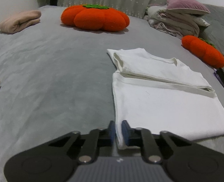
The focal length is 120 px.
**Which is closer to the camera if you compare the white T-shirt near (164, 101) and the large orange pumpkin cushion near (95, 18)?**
the white T-shirt

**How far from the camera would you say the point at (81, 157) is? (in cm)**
Somewhere near 6.1 cm.

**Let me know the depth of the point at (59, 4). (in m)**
Roughly 1.842 m from the viewpoint.

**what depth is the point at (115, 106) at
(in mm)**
Looks like 191 mm.

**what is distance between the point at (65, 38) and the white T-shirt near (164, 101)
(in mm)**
Just about 387 mm.

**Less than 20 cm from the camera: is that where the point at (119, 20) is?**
No

